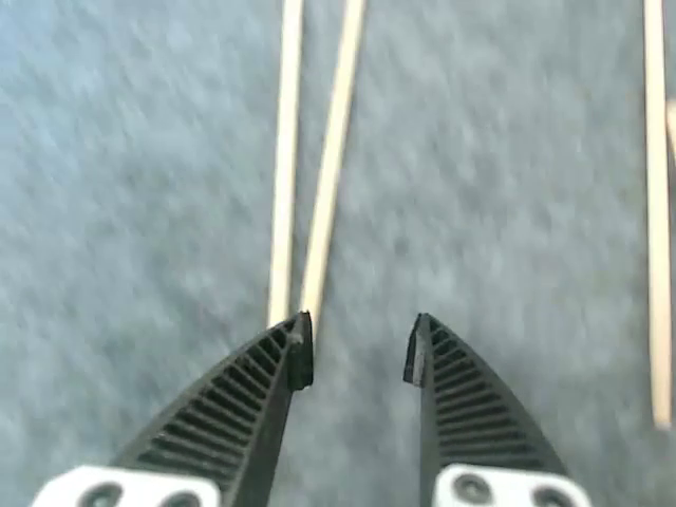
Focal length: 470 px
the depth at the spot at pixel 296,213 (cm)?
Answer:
17.0 cm or so.
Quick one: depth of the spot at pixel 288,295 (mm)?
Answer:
161 mm from the camera.
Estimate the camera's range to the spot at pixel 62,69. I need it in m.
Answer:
It's 0.181 m away.
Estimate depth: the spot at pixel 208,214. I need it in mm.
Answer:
Looks like 169 mm.
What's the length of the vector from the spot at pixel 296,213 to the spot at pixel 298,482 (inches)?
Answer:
It comes to 3.4 in.
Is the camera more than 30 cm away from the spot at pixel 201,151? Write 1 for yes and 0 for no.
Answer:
0
